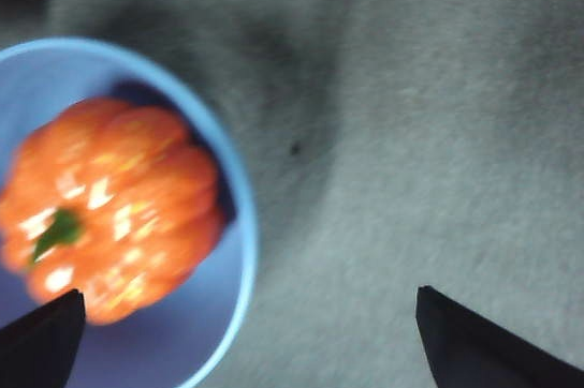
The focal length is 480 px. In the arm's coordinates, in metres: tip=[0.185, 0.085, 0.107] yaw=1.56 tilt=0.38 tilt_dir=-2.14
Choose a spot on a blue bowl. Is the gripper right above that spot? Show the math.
Blue bowl: pixel (144, 358)
Spot straight below the gripper: (315, 225)
Error right in the image ≈ -0.060 m
Error up in the image ≈ -0.053 m
Image right, in the arm's axes = (cos(yaw), sin(yaw)) = (cos(1.56), sin(1.56)) = (0.011, 1.000)
Image up, in the arm's axes = (-sin(yaw), cos(yaw)) = (-1.000, 0.011)
Move = error right * image right + error up * image up = -0.060 * (0.011, 1.000) + (-0.053) * (-1.000, 0.011) = (0.052, -0.061) m
Target = tip + move = (0.185, 0.085) + (0.052, -0.061) = (0.237, 0.024) m
Distance to move = sqrt(0.052^2 + (-0.061)^2) = 0.080 m
Lined up (within 0.02 m)? 0.080 >= 0.02, so no
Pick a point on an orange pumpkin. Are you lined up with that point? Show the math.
Orange pumpkin: pixel (105, 211)
Spot straight below the gripper: (315, 225)
Error right in the image ≈ -0.061 m
Error up in the image ≈ 0.012 m
Image right, in the arm's axes = (cos(yaw), sin(yaw)) = (cos(1.56), sin(1.56)) = (0.011, 1.000)
Image up, in the arm's axes = (-sin(yaw), cos(yaw)) = (-1.000, 0.011)
Move = error right * image right + error up * image up = -0.061 * (0.011, 1.000) + 0.012 * (-1.000, 0.011) = (-0.013, -0.061) m
Target = tip + move = (0.185, 0.085) + (-0.013, -0.061) = (0.172, 0.024) m
Distance to move = sqrt((-0.013)^2 + (-0.061)^2) = 0.062 m
Lined up (within 0.02 m)? 0.062 >= 0.02, so no
